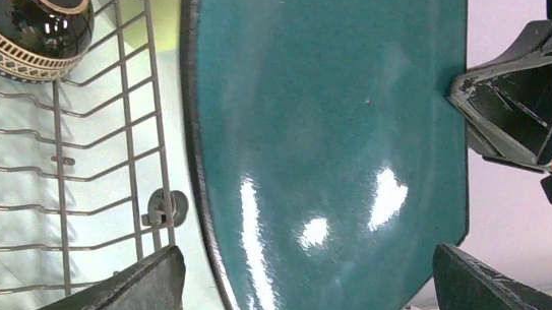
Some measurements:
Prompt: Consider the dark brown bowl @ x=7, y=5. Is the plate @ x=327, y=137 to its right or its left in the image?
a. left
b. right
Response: b.

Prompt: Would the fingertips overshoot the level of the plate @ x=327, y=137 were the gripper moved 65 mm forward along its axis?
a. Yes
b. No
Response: a.

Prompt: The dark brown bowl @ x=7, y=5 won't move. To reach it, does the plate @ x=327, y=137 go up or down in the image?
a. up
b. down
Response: a.

